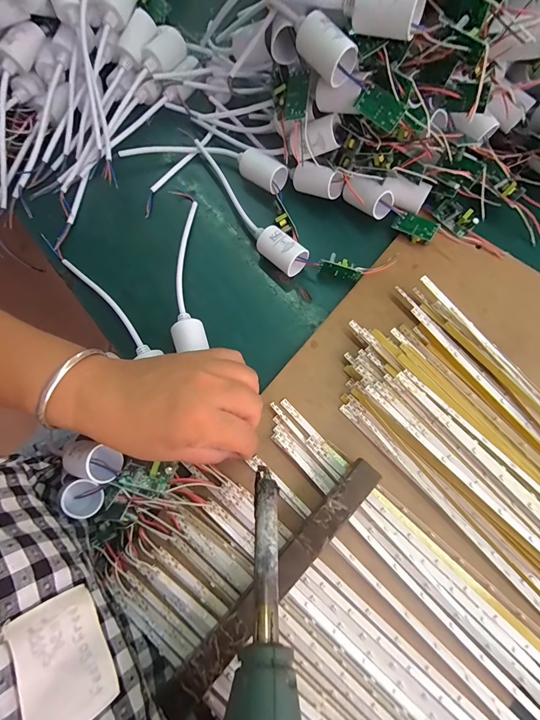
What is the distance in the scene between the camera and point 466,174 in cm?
28.3

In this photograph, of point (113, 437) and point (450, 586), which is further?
point (450, 586)

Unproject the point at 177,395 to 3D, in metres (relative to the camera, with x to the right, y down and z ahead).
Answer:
(-0.057, 0.022, 0.203)

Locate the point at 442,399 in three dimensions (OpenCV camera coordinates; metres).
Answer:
(0.136, 0.031, 0.261)

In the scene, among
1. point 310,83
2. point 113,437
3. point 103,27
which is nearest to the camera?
point 113,437

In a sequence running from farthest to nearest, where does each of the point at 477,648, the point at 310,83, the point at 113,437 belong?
1. the point at 310,83
2. the point at 477,648
3. the point at 113,437

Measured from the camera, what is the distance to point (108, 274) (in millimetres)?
332

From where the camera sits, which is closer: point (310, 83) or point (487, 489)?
point (487, 489)

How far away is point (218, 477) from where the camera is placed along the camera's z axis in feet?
0.859

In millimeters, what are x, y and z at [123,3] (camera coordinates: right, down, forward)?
(-150, -366, 341)

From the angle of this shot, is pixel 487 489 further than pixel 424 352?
No

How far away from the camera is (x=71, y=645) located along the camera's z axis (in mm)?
174

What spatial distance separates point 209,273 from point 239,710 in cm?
30.0

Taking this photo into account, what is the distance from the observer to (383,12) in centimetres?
22.6

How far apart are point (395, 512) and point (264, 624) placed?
133 mm

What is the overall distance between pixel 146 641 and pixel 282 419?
7.30 inches

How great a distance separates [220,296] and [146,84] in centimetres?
26.0

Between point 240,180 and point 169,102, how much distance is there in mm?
125

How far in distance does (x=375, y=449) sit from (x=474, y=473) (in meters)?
0.071

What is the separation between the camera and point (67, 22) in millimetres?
326

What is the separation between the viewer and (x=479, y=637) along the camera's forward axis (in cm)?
22.9

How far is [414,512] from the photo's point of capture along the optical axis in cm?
25.5

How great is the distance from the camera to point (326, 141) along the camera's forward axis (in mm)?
299
